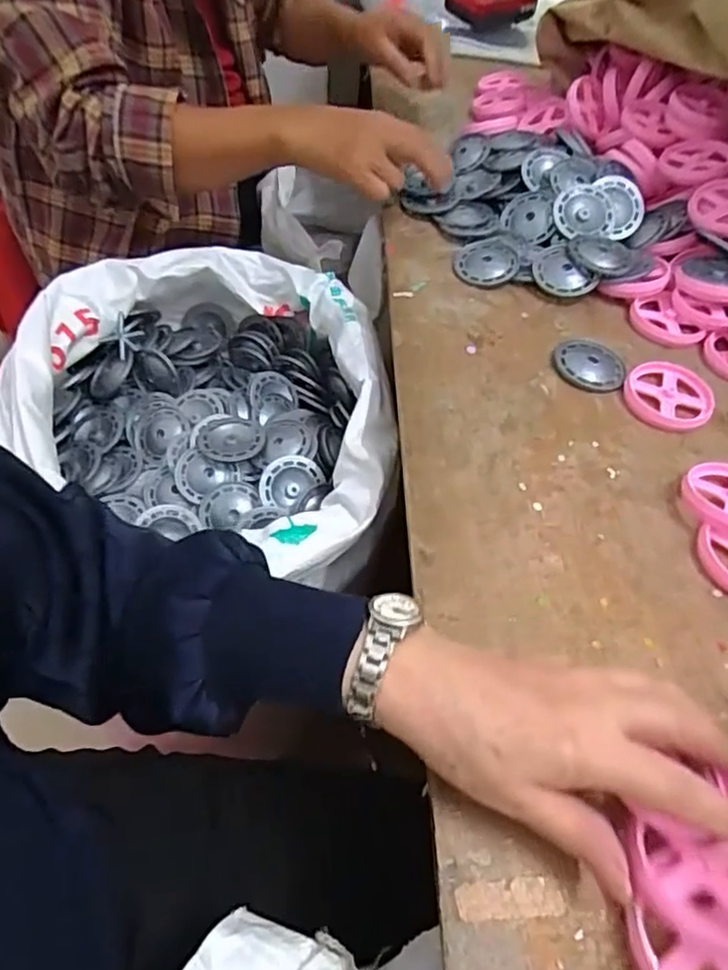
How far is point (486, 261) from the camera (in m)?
0.565
